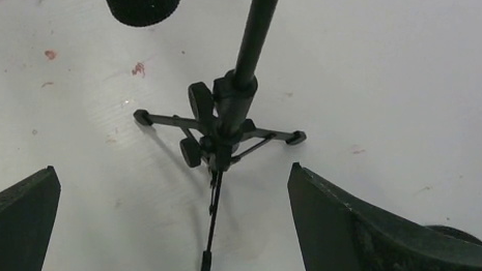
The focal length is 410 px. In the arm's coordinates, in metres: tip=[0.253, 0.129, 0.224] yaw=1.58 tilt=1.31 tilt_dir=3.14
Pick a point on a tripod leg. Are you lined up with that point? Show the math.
Tripod leg: at (205, 265)
Going straight down, the gripper lands at: (170, 254)
Error right in the picture ≈ 0.028 m
Error up in the picture ≈ -0.009 m
Picture right, in the arm's axes = (cos(yaw), sin(yaw)) = (cos(1.58), sin(1.58)) = (-0.009, 1.000)
Picture up, in the arm's axes = (-sin(yaw), cos(yaw)) = (-1.000, -0.009)
Move = error right × picture right + error up × picture up = 0.028 × (-0.009, 1.000) + (-0.009) × (-1.000, -0.009) = (0.009, 0.028) m
New position = tip + move = (0.253, 0.129) + (0.009, 0.028) = (0.262, 0.157) m
Length of the move = √(0.009² + 0.028²) = 0.029 m
Lined up (within 0.02 m)? 0.029 ≥ 0.02, so no
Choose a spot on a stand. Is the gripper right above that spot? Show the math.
Stand: at (220, 110)
Going straight down, the gripper lands at: (170, 254)
Error right in the picture ≈ 0.027 m
Error up in the picture ≈ 0.059 m
Picture right, in the arm's axes = (cos(yaw), sin(yaw)) = (cos(1.58), sin(1.58)) = (-0.009, 1.000)
Picture up, in the arm's axes = (-sin(yaw), cos(yaw)) = (-1.000, -0.009)
Move = error right × picture right + error up × picture up = 0.027 × (-0.009, 1.000) + 0.059 × (-1.000, -0.009) = (-0.059, 0.026) m
New position = tip + move = (0.253, 0.129) + (-0.059, 0.026) = (0.194, 0.155) m
Length of the move = √((-0.059)² + 0.026²) = 0.064 m
Lined up (within 0.02 m)? 0.064 ≥ 0.02, so no
